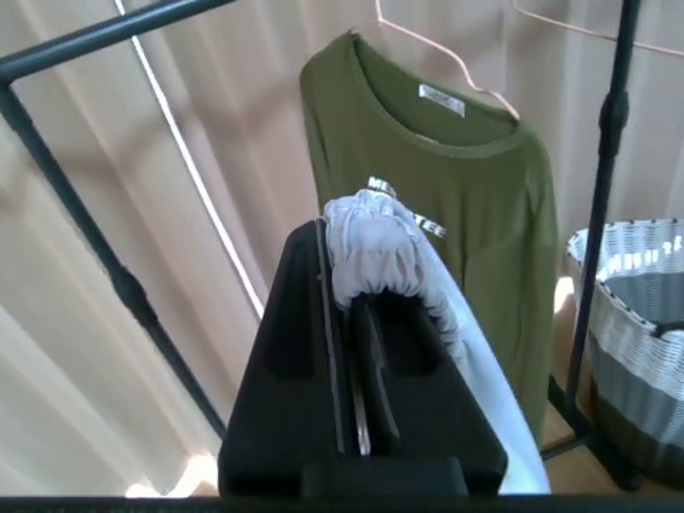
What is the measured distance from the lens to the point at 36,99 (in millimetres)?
603

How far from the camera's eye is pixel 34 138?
419mm

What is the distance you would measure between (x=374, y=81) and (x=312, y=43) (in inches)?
9.32

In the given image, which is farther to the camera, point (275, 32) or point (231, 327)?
point (231, 327)

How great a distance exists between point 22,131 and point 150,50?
252 millimetres

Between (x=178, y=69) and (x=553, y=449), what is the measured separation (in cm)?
109.2

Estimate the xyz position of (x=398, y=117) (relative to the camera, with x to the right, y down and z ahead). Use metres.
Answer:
(0.062, -0.156, 0.531)

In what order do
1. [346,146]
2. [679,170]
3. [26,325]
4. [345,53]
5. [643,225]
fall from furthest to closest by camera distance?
1. [679,170]
2. [643,225]
3. [26,325]
4. [346,146]
5. [345,53]

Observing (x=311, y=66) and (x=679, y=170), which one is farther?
(x=679, y=170)

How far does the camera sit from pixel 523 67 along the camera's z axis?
88.1cm

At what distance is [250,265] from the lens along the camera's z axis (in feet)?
2.82

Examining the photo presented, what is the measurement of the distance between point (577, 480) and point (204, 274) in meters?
0.90

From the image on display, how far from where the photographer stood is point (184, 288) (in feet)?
2.94

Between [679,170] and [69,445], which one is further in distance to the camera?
[679,170]

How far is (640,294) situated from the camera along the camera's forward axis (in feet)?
3.42

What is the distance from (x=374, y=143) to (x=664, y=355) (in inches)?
23.05

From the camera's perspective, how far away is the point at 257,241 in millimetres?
853

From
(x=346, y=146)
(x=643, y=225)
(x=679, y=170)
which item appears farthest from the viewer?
(x=679, y=170)

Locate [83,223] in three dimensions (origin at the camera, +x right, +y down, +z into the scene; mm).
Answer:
(-282, -37, 482)

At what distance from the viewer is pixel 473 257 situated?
51.8cm

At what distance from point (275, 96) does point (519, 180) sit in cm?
43.8

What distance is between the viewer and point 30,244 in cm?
72.3

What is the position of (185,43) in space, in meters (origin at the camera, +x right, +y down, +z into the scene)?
(-0.221, -0.302, 0.639)
